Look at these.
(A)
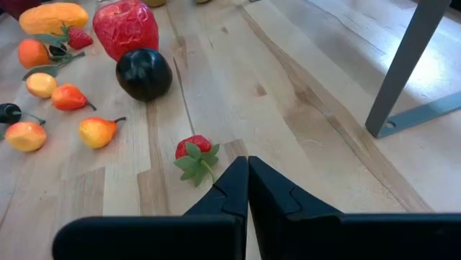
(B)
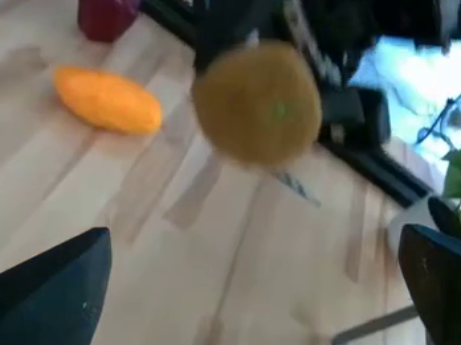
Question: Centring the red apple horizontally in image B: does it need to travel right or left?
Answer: right

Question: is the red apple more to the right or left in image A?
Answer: left

